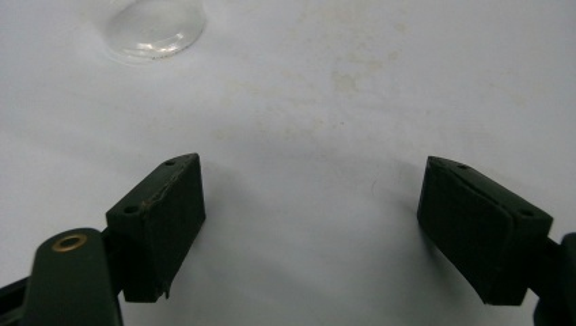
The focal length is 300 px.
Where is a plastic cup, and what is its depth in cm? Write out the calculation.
Pixel: (155, 27)
Opposite edges: (102, 31), (201, 31)
Apparent span = 201 − 102 = 99 px
Actual span ≈ 4.8 cm
Distance = focal length × actual span ÷ apparent span = 300 × 4.8 ÷ 99 = 14.5 cm
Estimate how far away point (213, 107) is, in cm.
12.5
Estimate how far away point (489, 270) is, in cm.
6.5
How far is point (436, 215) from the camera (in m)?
0.08
